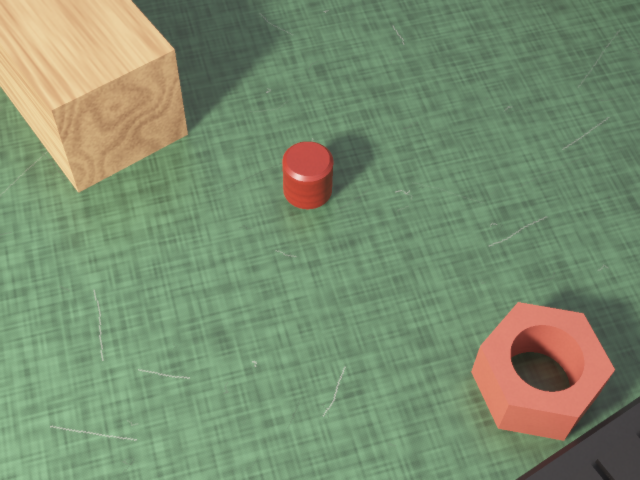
### what is distance of the point at <634, 457> to the camera
Reply in plain English.
Around 30.3 cm.

### What is the distance between the camera and the point at <50, 73>? Reply in plain English.
I'd say 34.4 cm.

### The nut at <550, 341> — depth? Reply in plain English.
33.2 cm, roughly.

### Calculate the distance from the nut at <550, 341> to the cylinder at <307, 175>. Reply in plain English.
The distance is about 10.6 cm.

### The point at <95, 6> from the point at <50, 73>, distance? Reply in plain English.
Somewhere around 3.6 cm.

### Estimate the distance that separates the point at <572, 383> and the point at <634, 457>. Reply in plain English.
Roughly 3.6 cm in a straight line.

